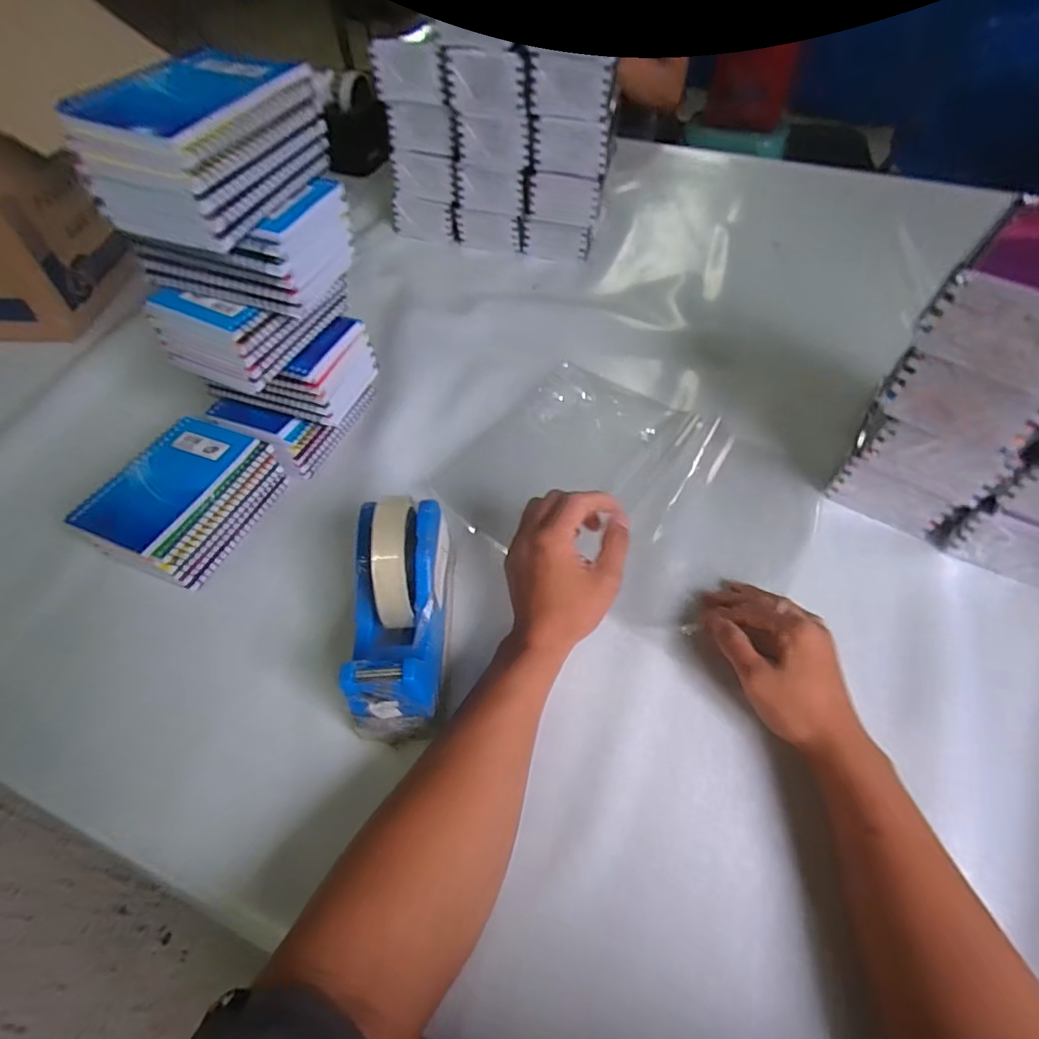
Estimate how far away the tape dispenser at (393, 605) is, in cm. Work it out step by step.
Opposite edges: (411, 498), (382, 741)
Physical size ≈ 17.0 cm
Size in pixels = √((411 - 382)² + (741 - 498)²) = 245 px
Focal length ≈ 530 px
Depth = focal length × physical size / size in pixels = 530 × 17.0 / 245 = 36.8 cm
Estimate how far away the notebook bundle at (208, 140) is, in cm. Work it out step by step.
Opposite edges: (66, 142), (327, 142)
Physical size ≈ 17.2 cm
Size in pixels = 327 - 66 = 261 px
Depth = focal length × physical size / size in pixels = 530 × 17.2 / 261 = 34.9 cm
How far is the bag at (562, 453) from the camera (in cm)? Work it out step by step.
Opposite edges: (441, 464), (689, 601)
Physical size ≈ 27.8 cm
Size in pixels = √((689 - 441)² + (601 - 464)²) = 283 px
Depth = focal length × physical size / size in pixels = 530 × 27.8 / 283 = 52.1 cm
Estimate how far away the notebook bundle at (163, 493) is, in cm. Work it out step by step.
Opposite edges: (240, 431), (130, 557)
Physical size ≈ 14.5 cm
Size in pixels = √((240 - 130)² + (557 - 431)²) = 167 px
Depth = focal length × physical size / size in pixels = 530 × 14.5 / 167 = 46.0 cm
